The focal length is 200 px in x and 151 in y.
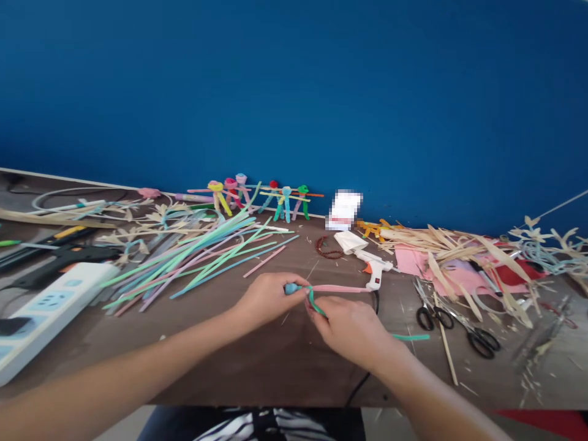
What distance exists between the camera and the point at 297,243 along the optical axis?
0.52m

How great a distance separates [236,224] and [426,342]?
0.52 metres

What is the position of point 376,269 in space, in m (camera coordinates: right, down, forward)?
(0.196, 0.156, 0.444)

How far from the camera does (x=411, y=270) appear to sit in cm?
46.7

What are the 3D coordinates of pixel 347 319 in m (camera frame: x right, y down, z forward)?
(0.070, 0.169, 0.249)

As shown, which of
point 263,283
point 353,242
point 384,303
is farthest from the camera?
point 353,242

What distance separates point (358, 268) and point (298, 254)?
0.497 feet

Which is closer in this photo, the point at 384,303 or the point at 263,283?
the point at 263,283

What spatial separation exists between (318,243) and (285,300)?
0.863 feet

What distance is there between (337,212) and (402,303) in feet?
1.06

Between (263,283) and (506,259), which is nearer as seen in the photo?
(263,283)

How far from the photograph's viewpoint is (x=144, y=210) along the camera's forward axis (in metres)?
0.55

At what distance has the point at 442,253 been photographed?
49.4 cm

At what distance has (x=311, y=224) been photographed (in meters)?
0.57

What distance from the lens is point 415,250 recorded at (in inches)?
20.50

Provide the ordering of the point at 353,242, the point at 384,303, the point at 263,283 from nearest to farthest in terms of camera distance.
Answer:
the point at 263,283, the point at 384,303, the point at 353,242

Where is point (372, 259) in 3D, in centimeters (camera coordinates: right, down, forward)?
(19.2, 12.8, 46.2)

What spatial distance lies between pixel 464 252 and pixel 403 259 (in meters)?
0.19

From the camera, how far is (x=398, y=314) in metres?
0.38

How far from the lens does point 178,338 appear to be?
0.25m

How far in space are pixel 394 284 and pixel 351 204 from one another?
0.920 ft

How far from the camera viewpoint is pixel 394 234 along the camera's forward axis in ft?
1.81
